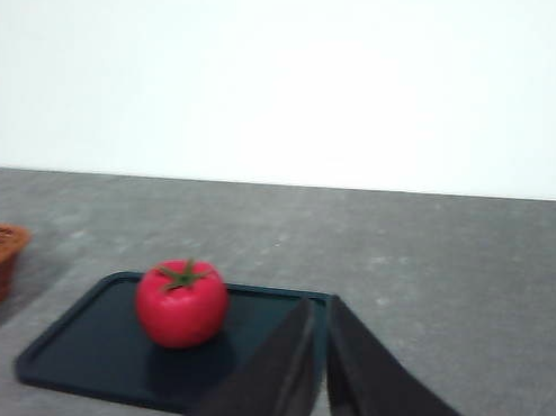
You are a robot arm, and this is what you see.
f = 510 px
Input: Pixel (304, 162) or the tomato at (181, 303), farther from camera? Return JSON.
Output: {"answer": "pixel (304, 162)"}
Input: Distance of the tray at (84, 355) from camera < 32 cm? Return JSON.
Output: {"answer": false}
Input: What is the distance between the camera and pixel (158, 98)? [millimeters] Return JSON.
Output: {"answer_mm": 812}
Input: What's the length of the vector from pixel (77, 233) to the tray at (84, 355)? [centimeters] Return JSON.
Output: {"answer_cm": 26.4}
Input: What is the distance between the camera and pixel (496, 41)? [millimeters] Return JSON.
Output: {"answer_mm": 641}
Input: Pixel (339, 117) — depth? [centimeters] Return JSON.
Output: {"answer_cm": 74.3}
